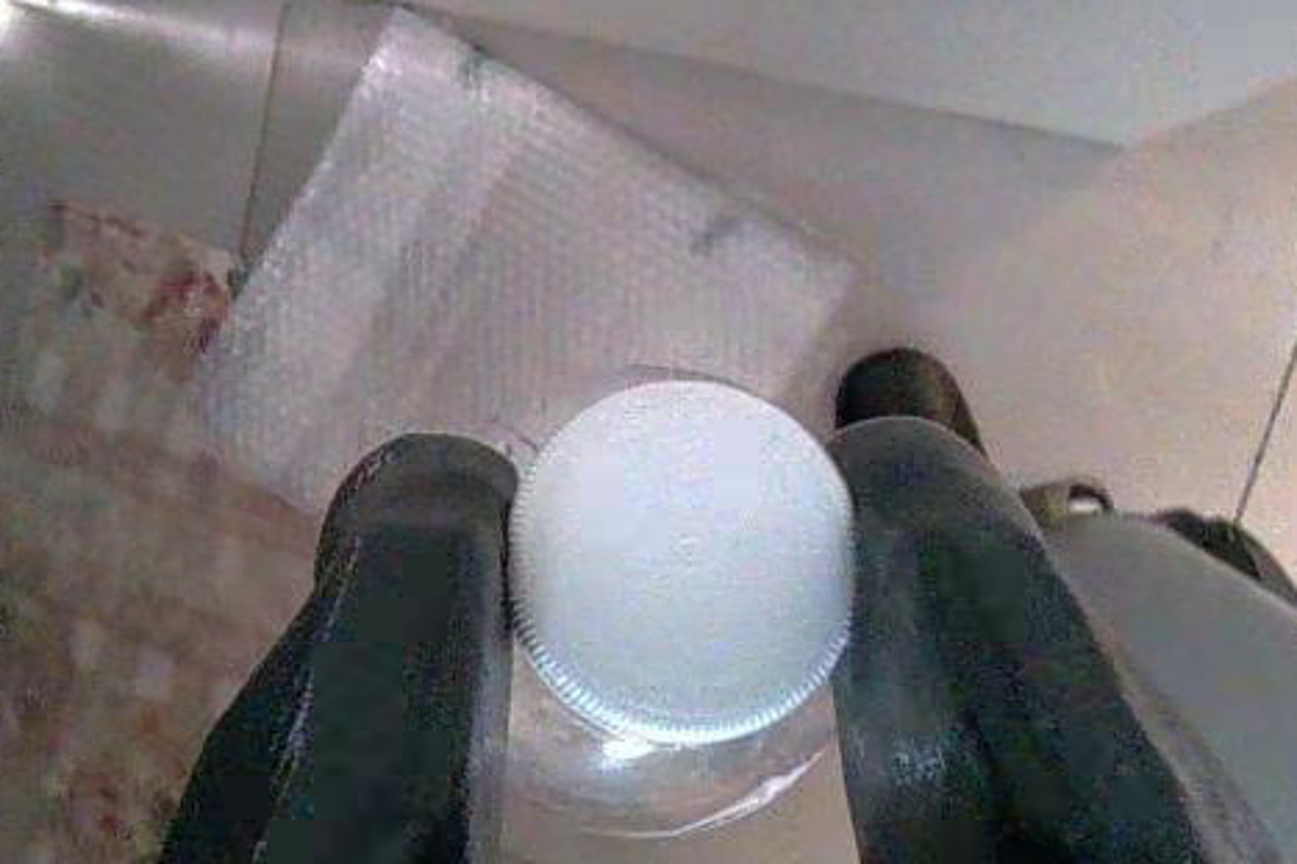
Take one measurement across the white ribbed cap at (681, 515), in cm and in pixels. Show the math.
Actual span ≈ 3.0 cm
Endpoints: (681, 381), (681, 743)
Span in pixels = 743 - 381 = 362 px
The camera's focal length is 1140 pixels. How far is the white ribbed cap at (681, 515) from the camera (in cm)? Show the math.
Depth = focal length * actual span / span in pixels = 1140 * 3.0 / 362 = 9.4 cm
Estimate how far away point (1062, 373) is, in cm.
61.1
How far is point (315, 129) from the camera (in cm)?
67.8
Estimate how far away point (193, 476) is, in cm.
73.2
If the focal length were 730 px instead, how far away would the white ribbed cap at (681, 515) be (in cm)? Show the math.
Depth = focal length * actual span / span in pixels = 730 * 3.0 / 362 = 6.0 cm
